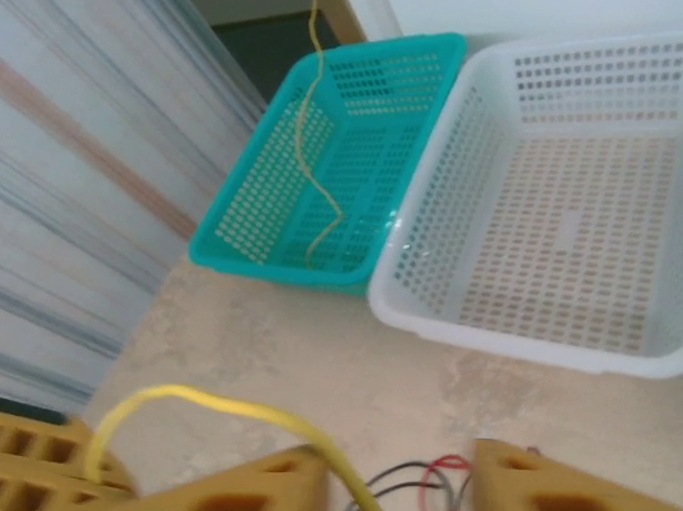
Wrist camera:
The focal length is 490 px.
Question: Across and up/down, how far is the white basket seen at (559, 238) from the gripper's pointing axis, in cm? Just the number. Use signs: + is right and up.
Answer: (16.0, -11.1)

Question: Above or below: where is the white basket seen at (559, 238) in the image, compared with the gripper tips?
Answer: above

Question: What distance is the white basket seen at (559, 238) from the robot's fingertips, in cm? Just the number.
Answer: 44.9

